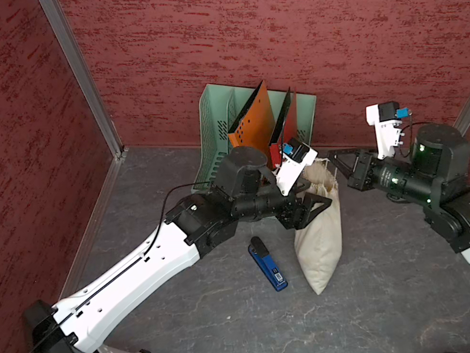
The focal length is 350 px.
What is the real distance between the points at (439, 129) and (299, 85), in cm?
62.7
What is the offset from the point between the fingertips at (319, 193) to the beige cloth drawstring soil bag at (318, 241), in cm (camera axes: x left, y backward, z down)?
-1.9, -14.0, 11.7
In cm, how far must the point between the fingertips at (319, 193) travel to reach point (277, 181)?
10.1
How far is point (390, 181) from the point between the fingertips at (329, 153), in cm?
13.5
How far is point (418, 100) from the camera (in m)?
1.11
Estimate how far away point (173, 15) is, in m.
0.90
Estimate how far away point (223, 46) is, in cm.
96.2
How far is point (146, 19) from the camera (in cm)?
91.2
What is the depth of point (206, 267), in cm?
94.7
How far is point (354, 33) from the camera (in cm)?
93.8
